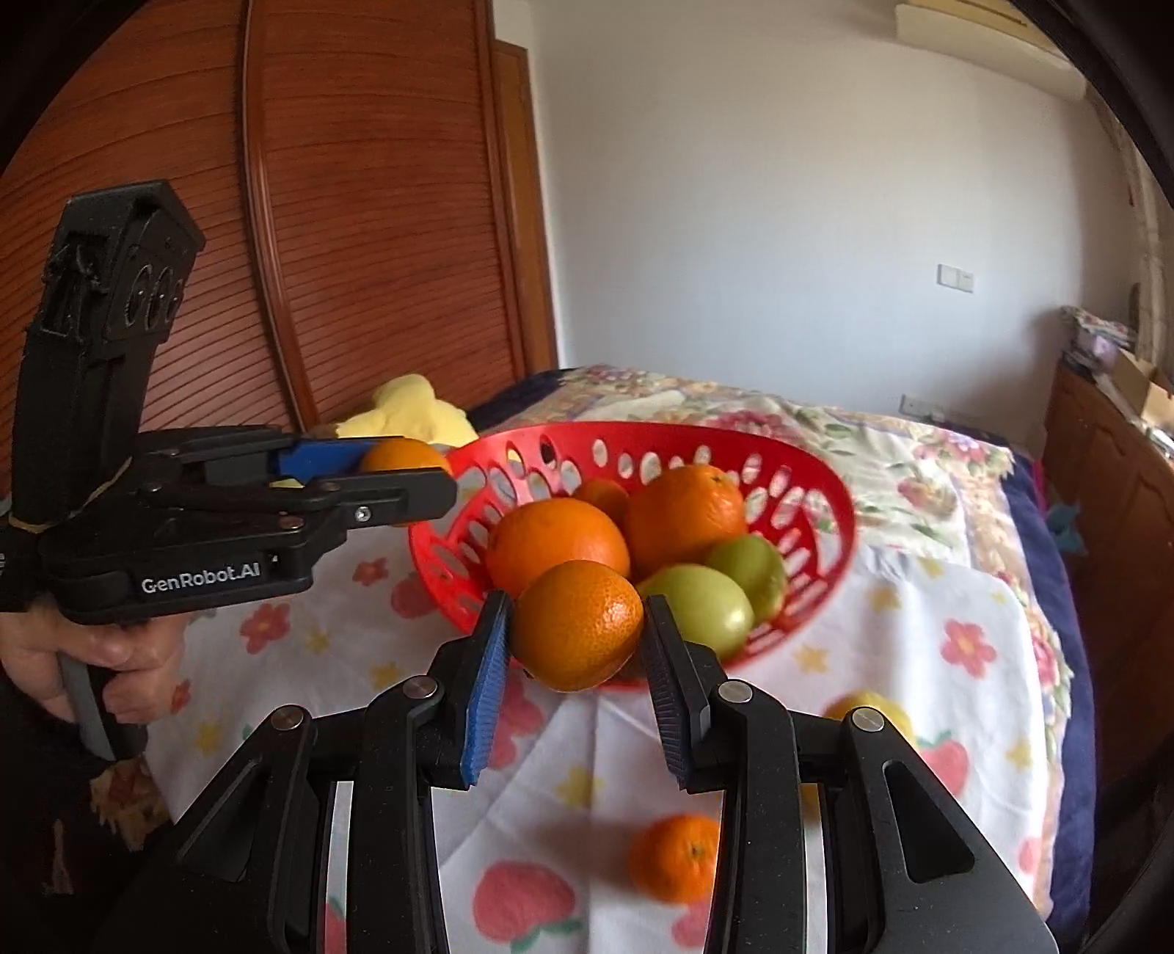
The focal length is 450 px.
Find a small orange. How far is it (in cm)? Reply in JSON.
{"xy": [577, 621], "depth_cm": 10.1}
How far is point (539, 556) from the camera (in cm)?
23.6
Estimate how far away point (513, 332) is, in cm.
127.6
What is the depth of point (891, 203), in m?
1.18
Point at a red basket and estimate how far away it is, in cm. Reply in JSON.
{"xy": [792, 492], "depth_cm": 26.8}
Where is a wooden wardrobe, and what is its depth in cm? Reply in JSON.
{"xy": [332, 150], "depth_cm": 62.8}
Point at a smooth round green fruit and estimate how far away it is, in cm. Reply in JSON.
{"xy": [711, 607], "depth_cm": 17.3}
